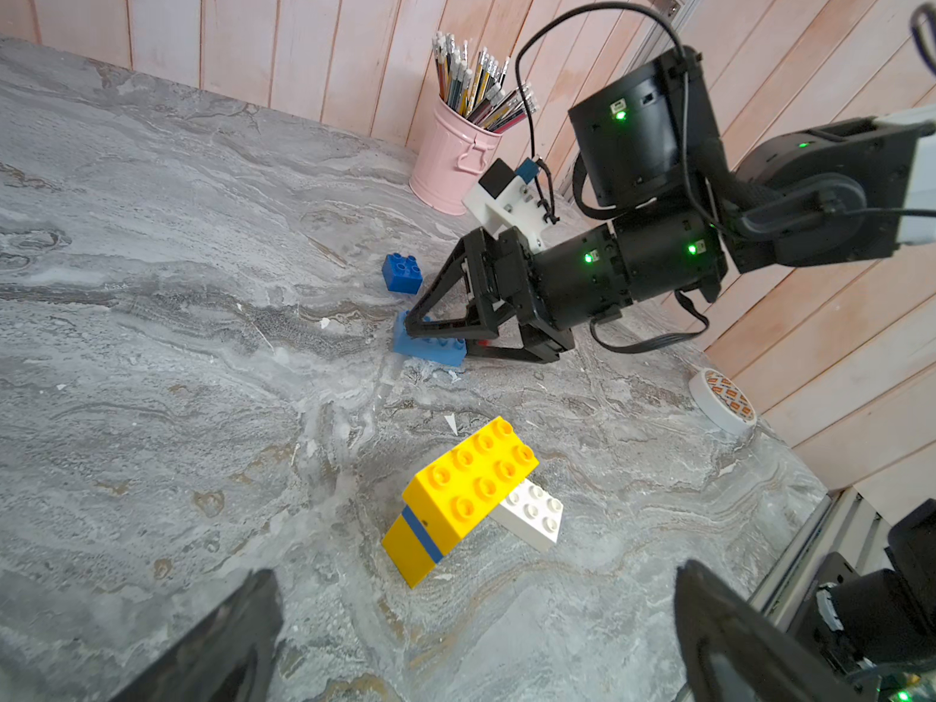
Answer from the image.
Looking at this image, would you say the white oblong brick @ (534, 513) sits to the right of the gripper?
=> Yes
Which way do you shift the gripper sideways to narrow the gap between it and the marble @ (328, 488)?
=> left
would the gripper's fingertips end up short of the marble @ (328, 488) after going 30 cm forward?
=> No
